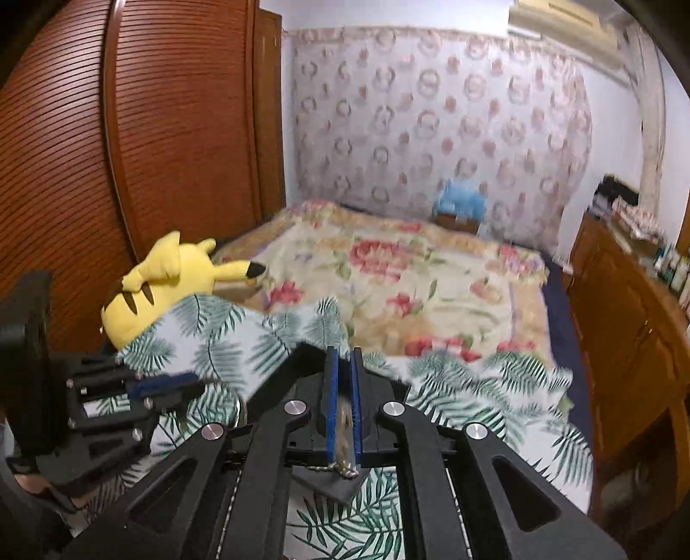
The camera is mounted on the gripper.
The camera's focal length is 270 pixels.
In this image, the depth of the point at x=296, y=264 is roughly 1.017 metres.
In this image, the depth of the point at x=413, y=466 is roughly 0.054 metres.
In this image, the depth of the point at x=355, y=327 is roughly 0.744 metres.
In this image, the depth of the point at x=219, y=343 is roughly 0.350 metres.
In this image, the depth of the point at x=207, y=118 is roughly 0.819 metres.
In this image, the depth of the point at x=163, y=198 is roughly 0.785 metres.
